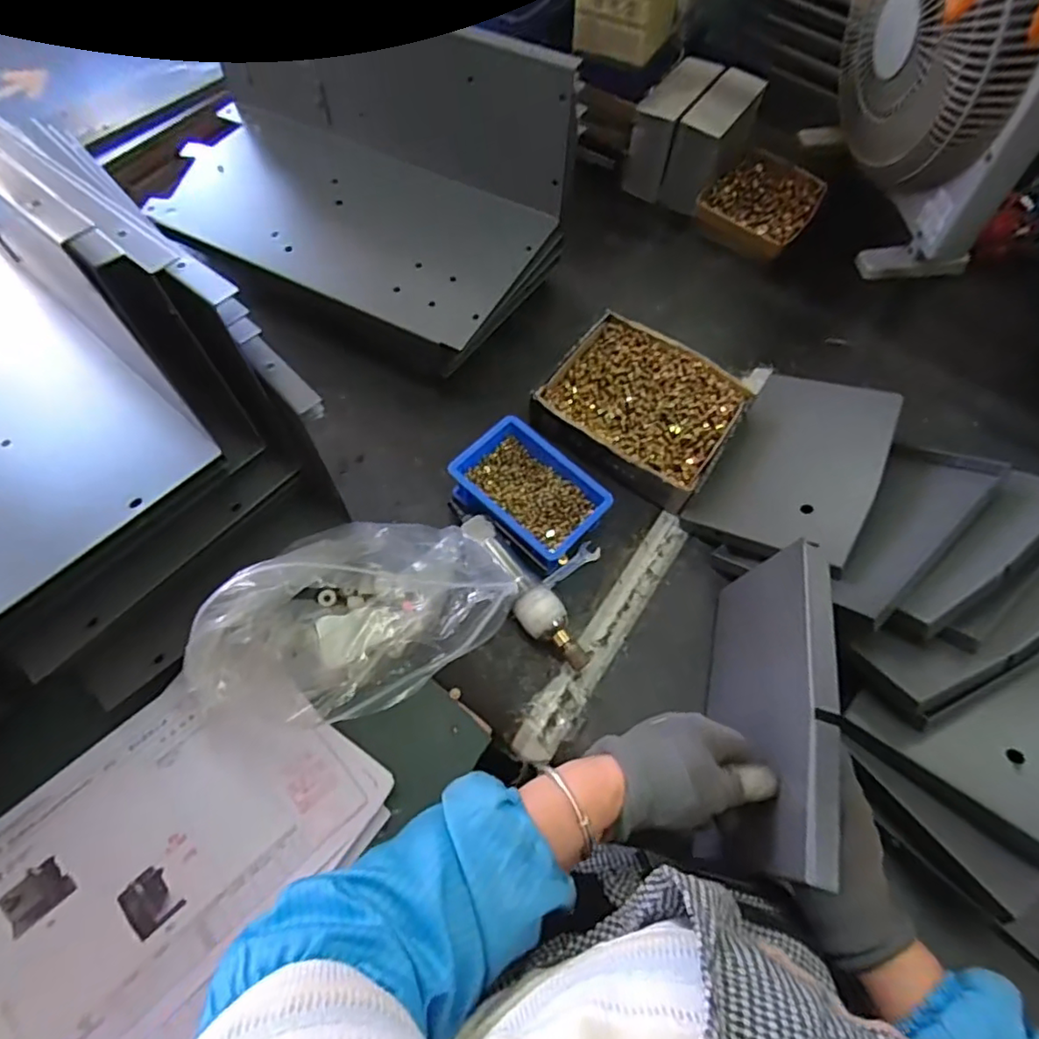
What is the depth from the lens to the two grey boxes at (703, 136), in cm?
87.3
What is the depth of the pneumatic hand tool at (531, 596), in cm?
58.2
